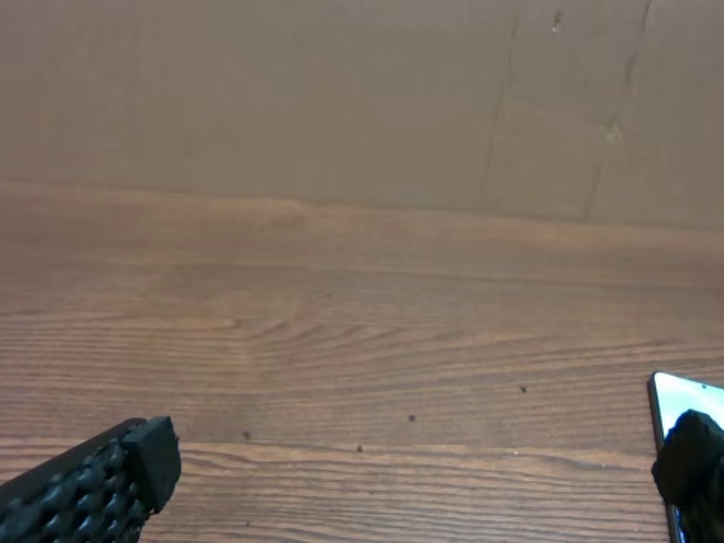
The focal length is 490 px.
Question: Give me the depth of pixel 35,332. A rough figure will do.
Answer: 0.38 meters

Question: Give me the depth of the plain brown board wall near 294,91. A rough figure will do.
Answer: 0.57 meters

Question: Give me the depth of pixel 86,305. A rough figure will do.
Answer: 0.41 meters

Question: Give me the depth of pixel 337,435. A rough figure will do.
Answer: 0.31 meters

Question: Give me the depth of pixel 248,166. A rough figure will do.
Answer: 0.61 meters

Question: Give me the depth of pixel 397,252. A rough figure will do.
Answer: 0.52 meters

